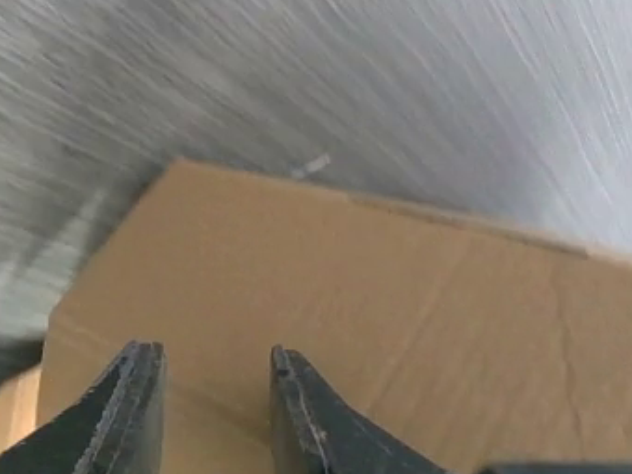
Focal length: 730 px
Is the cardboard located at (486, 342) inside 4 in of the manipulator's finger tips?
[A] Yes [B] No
A
